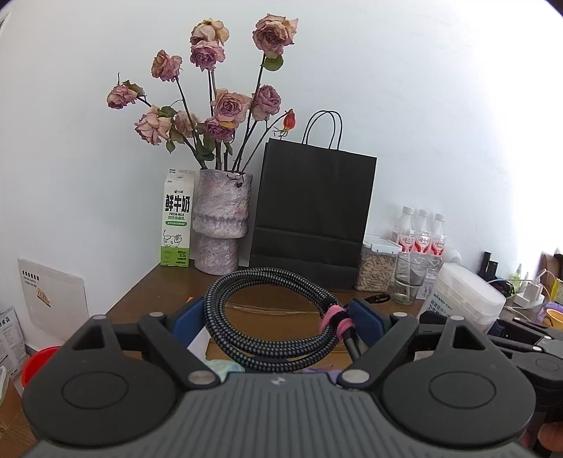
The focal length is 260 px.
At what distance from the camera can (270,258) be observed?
0.596 metres

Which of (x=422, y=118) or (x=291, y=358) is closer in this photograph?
(x=291, y=358)

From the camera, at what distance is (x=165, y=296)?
1.514 feet

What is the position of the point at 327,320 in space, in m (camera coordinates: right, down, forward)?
(0.027, 0.046, 0.137)

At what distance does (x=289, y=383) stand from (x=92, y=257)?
88.3 centimetres

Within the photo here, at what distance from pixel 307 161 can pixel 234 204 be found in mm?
189

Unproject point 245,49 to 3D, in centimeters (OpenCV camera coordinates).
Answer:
(-9.3, -51.1, 59.0)

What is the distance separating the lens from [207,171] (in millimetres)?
549

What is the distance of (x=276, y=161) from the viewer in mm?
566

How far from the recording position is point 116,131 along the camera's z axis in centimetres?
62.0

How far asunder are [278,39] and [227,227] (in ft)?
1.298

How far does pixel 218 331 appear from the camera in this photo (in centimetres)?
12.5

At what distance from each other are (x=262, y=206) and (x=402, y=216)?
39.0cm

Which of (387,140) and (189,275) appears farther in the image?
(387,140)

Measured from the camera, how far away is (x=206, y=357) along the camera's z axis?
1.012 feet

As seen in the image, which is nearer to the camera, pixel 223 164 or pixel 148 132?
pixel 148 132

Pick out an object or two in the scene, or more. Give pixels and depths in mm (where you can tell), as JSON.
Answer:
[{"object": "tub", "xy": [465, 298], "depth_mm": 161}, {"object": "milk carton", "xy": [178, 218], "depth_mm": 588}, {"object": "black paper bag", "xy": [313, 211], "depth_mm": 585}, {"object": "coiled black braided cable", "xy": [260, 338]}]

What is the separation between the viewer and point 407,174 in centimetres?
67.9
